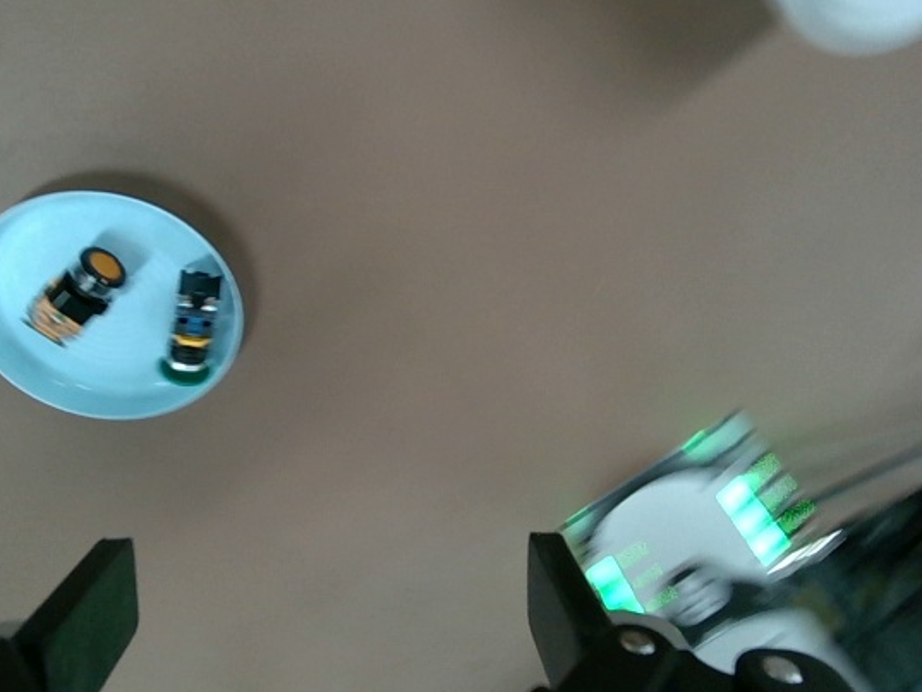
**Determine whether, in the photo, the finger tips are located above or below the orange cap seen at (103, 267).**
Below.

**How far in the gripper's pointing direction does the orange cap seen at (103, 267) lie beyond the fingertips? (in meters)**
~0.282 m.

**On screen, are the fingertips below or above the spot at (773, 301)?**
Below.

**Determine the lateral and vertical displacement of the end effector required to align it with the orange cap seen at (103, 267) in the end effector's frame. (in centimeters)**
Left 17.2 cm, then up 5.7 cm.

